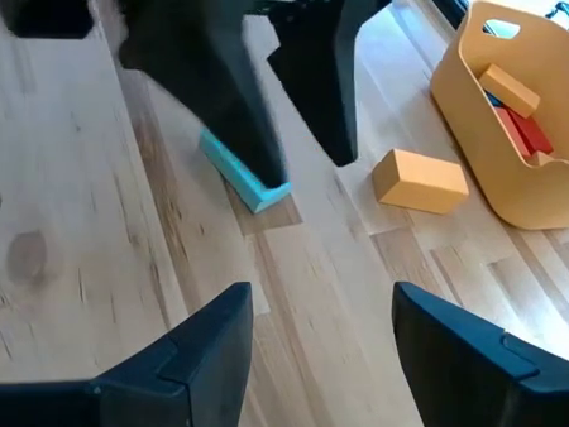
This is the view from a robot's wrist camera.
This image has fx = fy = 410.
the orange block near column 420, row 180 - width	39 mm
depth to the orange block near column 420, row 180	284 mm
the orange block near column 420, row 180 long side	70 mm
